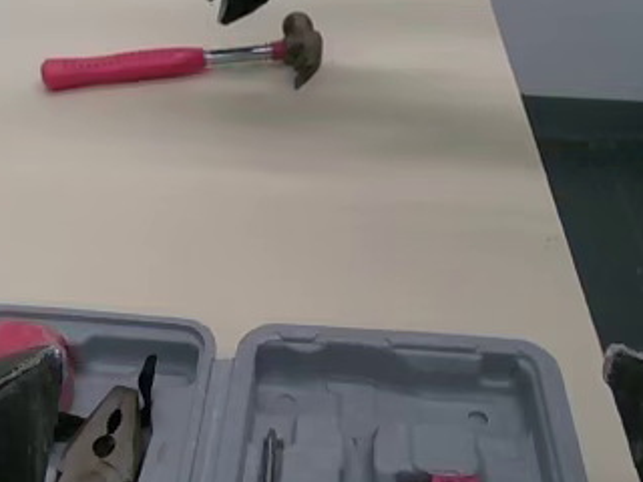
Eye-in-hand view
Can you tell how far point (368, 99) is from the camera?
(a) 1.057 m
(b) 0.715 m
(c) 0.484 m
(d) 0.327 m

c

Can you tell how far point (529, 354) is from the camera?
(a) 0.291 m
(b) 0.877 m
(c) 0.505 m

a

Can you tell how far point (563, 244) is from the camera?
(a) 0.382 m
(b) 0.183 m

a

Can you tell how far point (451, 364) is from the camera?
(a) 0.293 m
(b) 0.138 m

a

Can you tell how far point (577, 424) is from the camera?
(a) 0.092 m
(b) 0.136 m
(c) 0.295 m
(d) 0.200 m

c

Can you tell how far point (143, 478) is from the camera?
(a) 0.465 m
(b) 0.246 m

b

